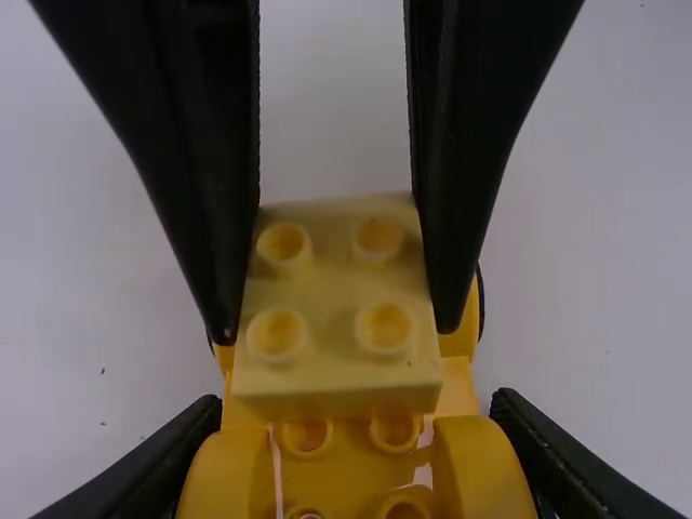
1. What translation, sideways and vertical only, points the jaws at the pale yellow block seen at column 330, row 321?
left: 0.5cm and up: 3.4cm
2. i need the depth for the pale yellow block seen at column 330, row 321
6.9cm
